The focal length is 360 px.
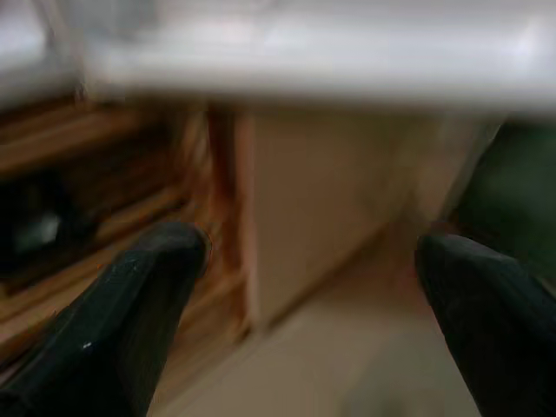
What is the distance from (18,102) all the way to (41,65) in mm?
38

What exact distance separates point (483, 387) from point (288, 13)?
0.645ft

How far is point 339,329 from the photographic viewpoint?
0.853 m

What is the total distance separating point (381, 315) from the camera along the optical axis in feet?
2.862

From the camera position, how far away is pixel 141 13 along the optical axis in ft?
0.612

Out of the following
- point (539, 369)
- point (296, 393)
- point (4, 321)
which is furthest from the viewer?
point (296, 393)

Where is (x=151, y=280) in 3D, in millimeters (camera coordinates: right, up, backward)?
(-25, -14, -69)

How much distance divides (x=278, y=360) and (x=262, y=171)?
56.1 centimetres

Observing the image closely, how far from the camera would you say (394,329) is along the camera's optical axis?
33.69 inches

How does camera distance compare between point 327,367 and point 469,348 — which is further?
point 327,367

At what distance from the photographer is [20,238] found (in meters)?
0.368

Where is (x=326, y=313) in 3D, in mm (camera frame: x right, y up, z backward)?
(112, -262, -873)

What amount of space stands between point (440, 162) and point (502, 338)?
871mm

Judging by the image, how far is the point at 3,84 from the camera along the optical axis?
26.8cm

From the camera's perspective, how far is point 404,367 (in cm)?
81.8

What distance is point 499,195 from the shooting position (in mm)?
928

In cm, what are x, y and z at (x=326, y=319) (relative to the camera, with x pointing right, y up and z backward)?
(11.1, -27.4, -86.5)

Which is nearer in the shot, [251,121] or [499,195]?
[251,121]

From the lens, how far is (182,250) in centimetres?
8.4

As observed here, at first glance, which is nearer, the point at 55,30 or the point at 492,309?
the point at 492,309

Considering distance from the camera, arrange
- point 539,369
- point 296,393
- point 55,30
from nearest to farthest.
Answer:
1. point 539,369
2. point 55,30
3. point 296,393

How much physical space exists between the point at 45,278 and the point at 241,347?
0.538m

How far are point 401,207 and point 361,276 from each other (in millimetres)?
211
